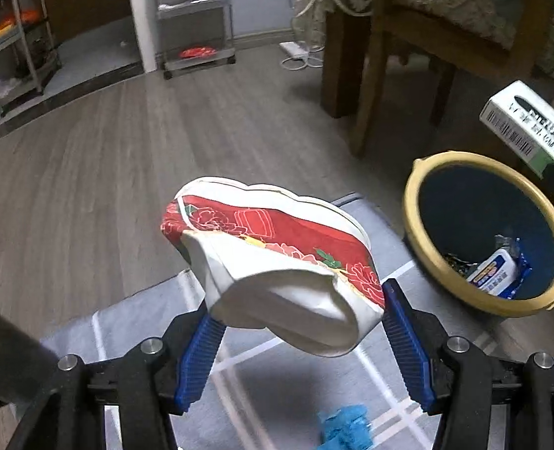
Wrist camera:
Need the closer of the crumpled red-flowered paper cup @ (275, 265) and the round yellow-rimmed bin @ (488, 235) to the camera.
That's the crumpled red-flowered paper cup.
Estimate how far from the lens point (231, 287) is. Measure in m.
Somewhere near 0.079 m.
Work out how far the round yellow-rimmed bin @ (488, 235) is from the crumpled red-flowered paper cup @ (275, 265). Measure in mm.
Estimated: 510 mm.
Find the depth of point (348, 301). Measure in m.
Depth: 0.085 m.
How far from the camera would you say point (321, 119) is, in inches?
Its depth is about 36.3 in.
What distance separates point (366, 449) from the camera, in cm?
Estimated at 18.6 cm.
